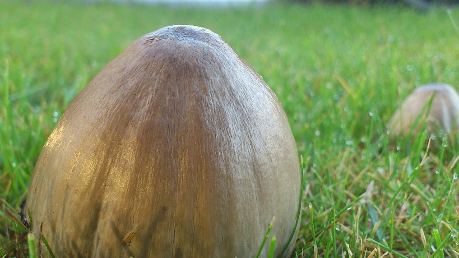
the small mushroom located at [169, 168] distance from lens = 9.8 cm
